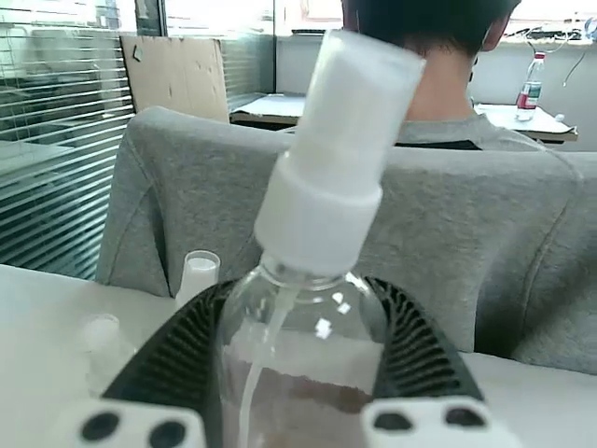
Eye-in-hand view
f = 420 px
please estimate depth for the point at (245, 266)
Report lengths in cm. The z-distance from the camera to the point at (245, 266) is 39.5 cm.
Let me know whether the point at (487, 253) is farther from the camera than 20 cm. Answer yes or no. yes
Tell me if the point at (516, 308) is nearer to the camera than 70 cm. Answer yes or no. yes
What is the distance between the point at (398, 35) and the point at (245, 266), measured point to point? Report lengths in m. The 3D distance between the point at (398, 35) and the point at (245, 266) comes to 0.269 m.
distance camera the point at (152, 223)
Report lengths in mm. The point at (152, 223) is at a depth of 417 mm.
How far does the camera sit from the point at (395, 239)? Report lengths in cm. The distance from the camera to the point at (395, 239) is 33.1 cm.
